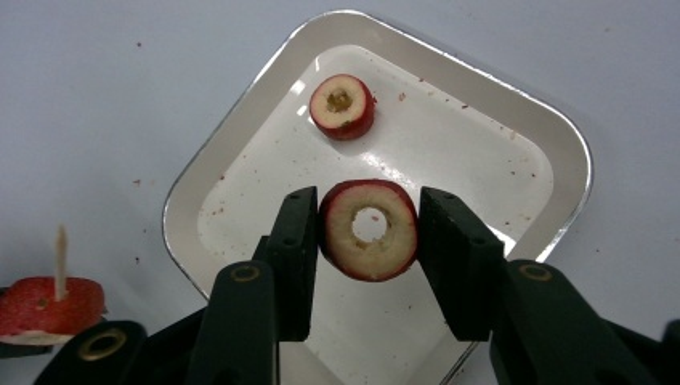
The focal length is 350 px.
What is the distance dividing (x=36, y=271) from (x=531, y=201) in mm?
283

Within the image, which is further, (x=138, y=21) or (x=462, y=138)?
(x=138, y=21)

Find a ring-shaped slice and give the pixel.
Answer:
(369, 230)

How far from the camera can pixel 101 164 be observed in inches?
8.76

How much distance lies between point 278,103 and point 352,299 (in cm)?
10.9

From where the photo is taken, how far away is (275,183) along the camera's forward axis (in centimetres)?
17.8

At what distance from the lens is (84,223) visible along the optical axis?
8.46 inches

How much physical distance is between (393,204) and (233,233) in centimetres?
12.0

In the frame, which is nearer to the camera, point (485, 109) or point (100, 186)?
point (485, 109)

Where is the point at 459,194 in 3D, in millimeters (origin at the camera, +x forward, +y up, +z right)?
(150, -1, 52)

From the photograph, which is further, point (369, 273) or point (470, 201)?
point (470, 201)

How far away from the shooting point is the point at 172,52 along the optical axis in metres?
0.23

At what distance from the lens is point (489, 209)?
145mm

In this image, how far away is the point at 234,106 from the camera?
6.97 inches

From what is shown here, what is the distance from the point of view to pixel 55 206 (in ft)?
0.74

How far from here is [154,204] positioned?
20.2cm

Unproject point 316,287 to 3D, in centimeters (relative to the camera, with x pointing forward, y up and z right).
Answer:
(15.9, -4.4, -1.0)

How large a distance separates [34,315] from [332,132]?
0.424 feet
